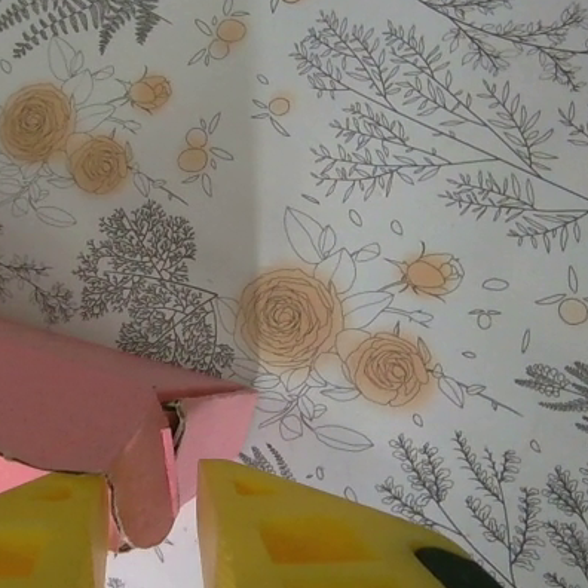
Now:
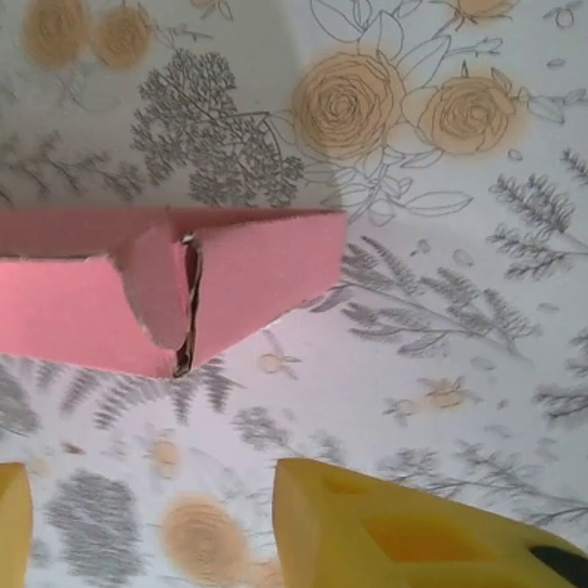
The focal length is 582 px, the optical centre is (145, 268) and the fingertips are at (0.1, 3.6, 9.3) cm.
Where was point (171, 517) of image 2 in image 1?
out of view
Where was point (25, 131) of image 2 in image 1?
out of view
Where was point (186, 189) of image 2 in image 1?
[115, 335]
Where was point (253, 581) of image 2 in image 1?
out of view
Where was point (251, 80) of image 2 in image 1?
[210, 259]
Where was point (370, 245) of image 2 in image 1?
[272, 455]
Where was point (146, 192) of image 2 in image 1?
[73, 322]
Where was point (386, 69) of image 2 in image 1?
[333, 300]
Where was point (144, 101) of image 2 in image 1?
[101, 235]
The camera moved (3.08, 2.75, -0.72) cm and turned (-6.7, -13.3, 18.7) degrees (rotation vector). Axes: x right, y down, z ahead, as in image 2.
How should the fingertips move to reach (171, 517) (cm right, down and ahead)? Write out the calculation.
Match in image 1: out of view, so can't triangulate
Estimated depth ≈ 26.5 cm
Right of the camera = (x - centre x) · depth / focal length = (171 - 145) · 26.5 / 582 = 1.2 cm
Down from the camera = (y - centre y) · depth / focal length = (517 - 268) · 26.5 / 582 = 11.3 cm
Offset = (right, down, depth) - fingertips = (1.2, 11.3, 26.5) - (0.1, 3.6, 9.3) = (1.1, 7.7, 17.2) cm
Between the fingers? no
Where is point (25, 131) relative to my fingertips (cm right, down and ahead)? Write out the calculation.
Match in image 1: out of view, so can't triangulate
Estimated depth ≈ 29.5 cm
Right of the camera = (x - centre x) · depth / focal length = (25 - 145) · 29.5 / 582 = -6.1 cm
Down from the camera = (y - centre y) · depth / focal length = (131 - 268) · 29.5 / 582 = -6.9 cm
Offset = (right, down, depth) - fingertips = (-6.1, -6.9, 29.5) - (0.1, 3.6, 9.3) = (-6.2, -10.5, 20.2) cm
Between the fingers? no
